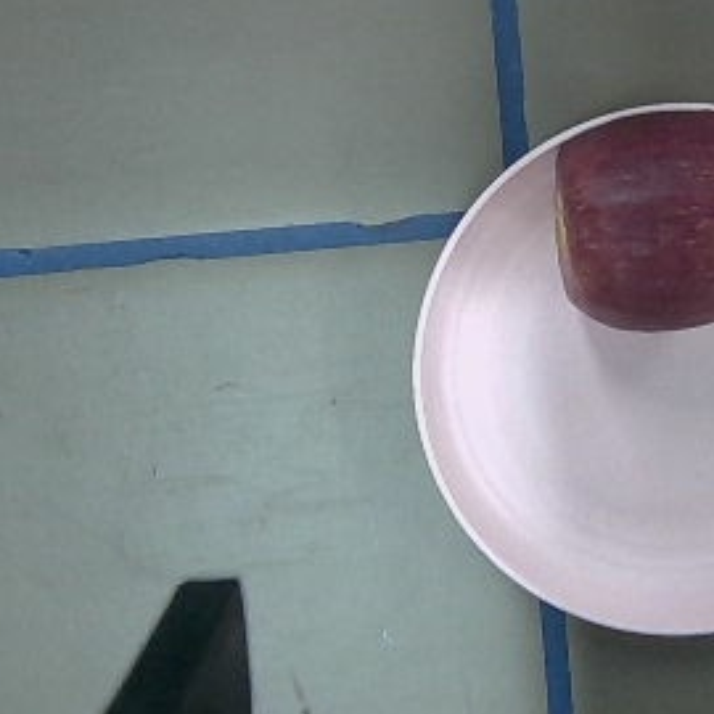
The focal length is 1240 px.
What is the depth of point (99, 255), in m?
0.471
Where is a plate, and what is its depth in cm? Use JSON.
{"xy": [683, 482], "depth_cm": 48.6}
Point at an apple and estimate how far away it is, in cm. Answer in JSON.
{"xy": [659, 218], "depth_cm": 39.3}
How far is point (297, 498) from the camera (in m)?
0.488
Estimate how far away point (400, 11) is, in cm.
46.0
